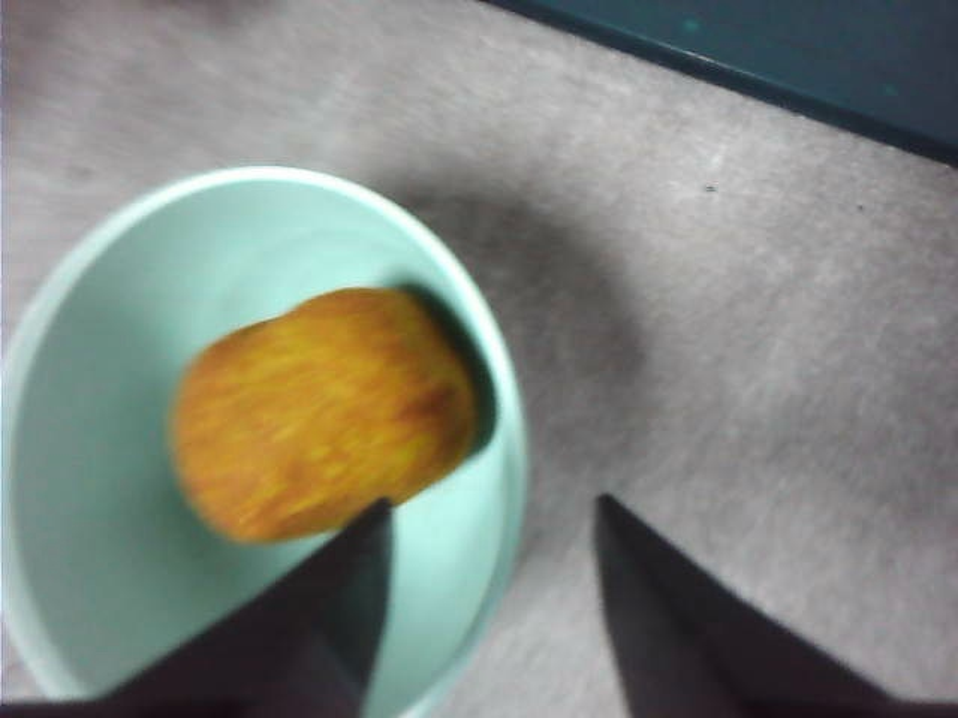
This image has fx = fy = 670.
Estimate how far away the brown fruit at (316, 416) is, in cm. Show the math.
Real span ≈ 7.1 cm
Opposite edges: (177, 472), (466, 356)
Apparent span = √((466 − 177)² + (472 − 356)²) = 311 px
Distance from the camera = focal length × real span ÷ apparent span = 670 × 7.1 ÷ 311 = 15.3 cm
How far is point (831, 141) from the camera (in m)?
0.163
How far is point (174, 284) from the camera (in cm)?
15.9
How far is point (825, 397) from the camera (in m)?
0.158
